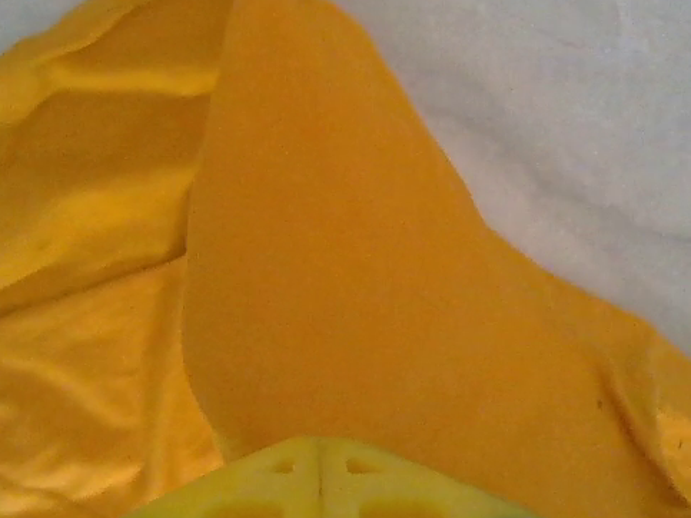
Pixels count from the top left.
1. Q: distance between the shirt at (x=341, y=268) and pixel (x=535, y=368)?
roughly 10.3 centimeters
2. Tell me which of pixel (x=644, y=206) and the shirt at (x=341, y=268) sits nearer to the lens.
Looks like the shirt at (x=341, y=268).
3. Seen from the camera, which is farther off, pixel (x=279, y=492) or pixel (x=607, y=93)?
It's pixel (x=607, y=93).
4. Distance from camera: which is greater, pixel (x=324, y=304) or pixel (x=535, y=368)?
Looks like pixel (x=535, y=368).
5. distance from camera to pixel (x=120, y=269)?
21.3 centimeters, roughly.
